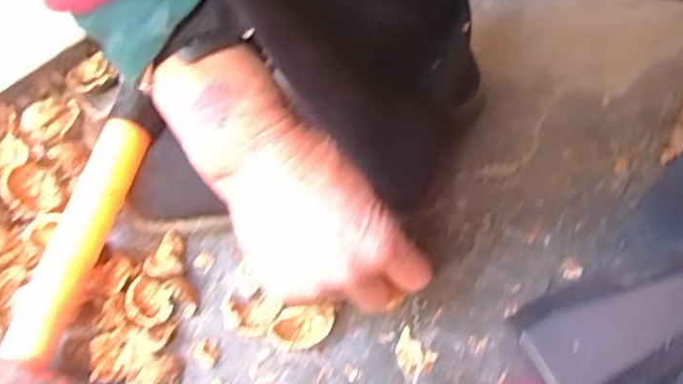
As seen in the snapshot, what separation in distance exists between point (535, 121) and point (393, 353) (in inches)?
7.15

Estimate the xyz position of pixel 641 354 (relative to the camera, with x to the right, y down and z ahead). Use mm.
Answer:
(79, 43, 170)

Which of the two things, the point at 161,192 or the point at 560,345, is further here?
the point at 161,192

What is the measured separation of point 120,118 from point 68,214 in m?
0.062

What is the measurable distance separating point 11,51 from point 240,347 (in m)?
0.274

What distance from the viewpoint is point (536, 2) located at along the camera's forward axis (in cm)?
48.3

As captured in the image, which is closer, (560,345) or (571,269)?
(560,345)

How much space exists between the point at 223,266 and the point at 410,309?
11.2 cm

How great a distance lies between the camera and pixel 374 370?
13.74 inches

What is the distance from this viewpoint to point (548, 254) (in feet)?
1.246

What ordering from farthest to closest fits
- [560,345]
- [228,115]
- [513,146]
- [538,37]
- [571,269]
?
[538,37] > [513,146] > [571,269] > [228,115] > [560,345]

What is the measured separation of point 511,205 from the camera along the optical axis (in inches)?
15.69

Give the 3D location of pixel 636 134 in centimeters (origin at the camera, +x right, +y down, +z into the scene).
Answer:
(18.5, -3.5, 41.9)

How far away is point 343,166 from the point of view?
0.313 m

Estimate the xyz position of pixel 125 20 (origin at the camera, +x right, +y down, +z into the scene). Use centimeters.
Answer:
(-8.6, -6.8, 27.3)

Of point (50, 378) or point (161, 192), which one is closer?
point (50, 378)

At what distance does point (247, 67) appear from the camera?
0.295 metres

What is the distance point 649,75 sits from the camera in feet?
1.450

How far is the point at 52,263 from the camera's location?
343mm

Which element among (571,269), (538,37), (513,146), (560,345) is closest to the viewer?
(560,345)

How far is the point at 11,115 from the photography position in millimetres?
429

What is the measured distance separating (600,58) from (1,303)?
40.6cm

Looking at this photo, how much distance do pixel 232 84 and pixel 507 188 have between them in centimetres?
19.1
